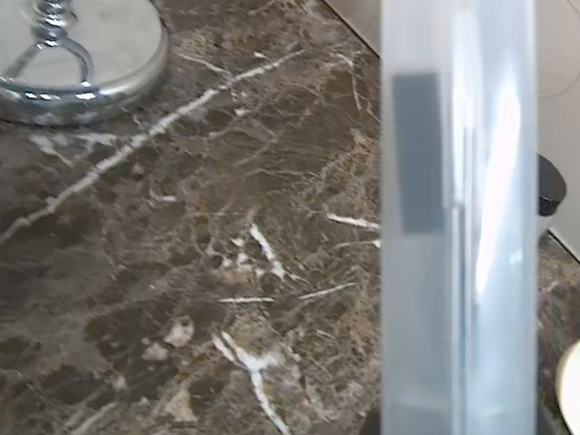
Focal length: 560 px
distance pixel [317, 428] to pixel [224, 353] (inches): 2.4
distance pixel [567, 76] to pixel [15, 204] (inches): 17.1
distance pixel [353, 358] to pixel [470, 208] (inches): 12.1
